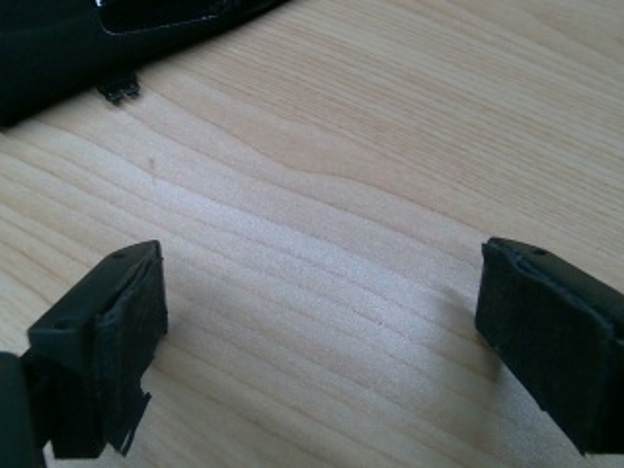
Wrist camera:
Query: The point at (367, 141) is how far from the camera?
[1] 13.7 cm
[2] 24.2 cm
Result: [1]
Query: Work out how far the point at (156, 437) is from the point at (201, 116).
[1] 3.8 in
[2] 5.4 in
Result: [1]
